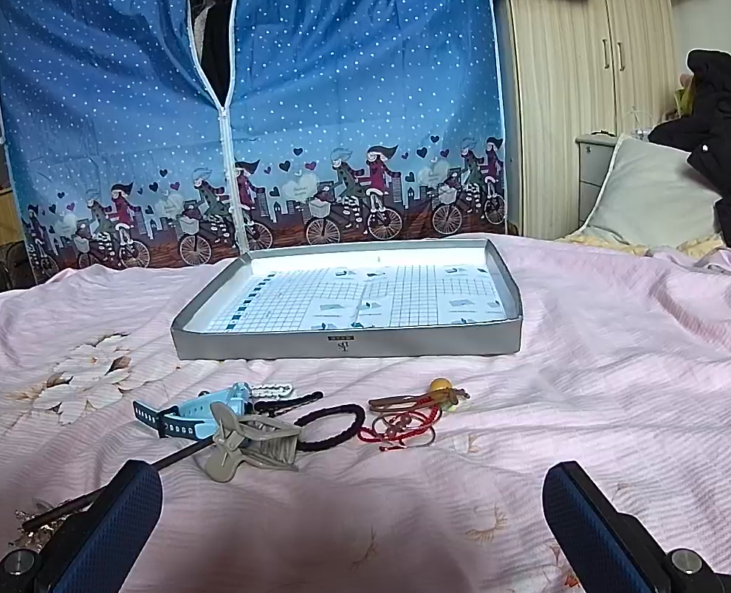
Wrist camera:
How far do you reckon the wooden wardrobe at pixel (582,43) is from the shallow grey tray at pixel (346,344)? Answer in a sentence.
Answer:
That's roughly 133.2 centimetres.
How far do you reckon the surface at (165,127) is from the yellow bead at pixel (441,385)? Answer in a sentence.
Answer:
That's roughly 110.8 centimetres.
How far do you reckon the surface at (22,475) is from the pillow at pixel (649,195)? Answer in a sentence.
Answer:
That's roughly 105.8 centimetres.
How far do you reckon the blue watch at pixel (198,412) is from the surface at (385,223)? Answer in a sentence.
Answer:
That's roughly 98.2 centimetres.
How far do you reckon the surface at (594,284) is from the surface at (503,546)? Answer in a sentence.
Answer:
That's roughly 38.3 centimetres.
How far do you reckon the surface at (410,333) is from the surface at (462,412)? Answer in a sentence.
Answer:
That's roughly 9.8 centimetres.
